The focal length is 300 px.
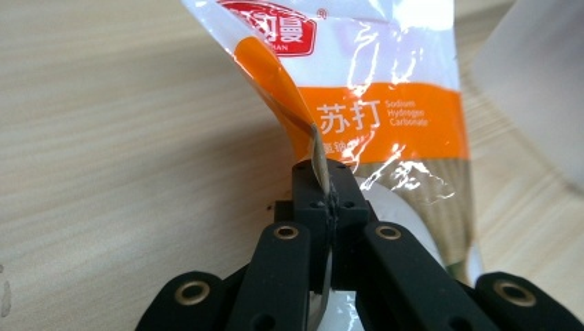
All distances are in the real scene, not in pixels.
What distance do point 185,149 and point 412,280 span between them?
0.439 ft

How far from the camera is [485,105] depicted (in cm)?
22.2

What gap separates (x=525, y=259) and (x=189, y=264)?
18.1cm

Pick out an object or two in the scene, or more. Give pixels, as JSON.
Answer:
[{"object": "bag", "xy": [384, 104]}]

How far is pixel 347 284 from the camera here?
0.08 meters

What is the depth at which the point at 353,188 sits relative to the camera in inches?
3.58

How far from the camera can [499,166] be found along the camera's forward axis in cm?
19.7

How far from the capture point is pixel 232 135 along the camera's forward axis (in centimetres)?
16.9

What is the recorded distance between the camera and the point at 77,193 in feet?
0.45

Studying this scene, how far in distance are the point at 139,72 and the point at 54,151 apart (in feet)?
0.21

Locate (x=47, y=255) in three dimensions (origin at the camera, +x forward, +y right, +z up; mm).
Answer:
(124, -102, -38)

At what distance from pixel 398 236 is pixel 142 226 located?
115 mm

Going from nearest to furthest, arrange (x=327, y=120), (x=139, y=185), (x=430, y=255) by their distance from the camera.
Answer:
(x=430, y=255) → (x=327, y=120) → (x=139, y=185)

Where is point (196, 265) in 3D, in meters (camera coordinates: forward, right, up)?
(0.134, -0.043, -0.045)

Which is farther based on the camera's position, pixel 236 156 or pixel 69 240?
pixel 236 156

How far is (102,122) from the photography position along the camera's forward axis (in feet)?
0.52

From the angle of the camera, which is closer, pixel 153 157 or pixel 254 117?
pixel 153 157

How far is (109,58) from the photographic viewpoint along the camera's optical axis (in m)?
0.18
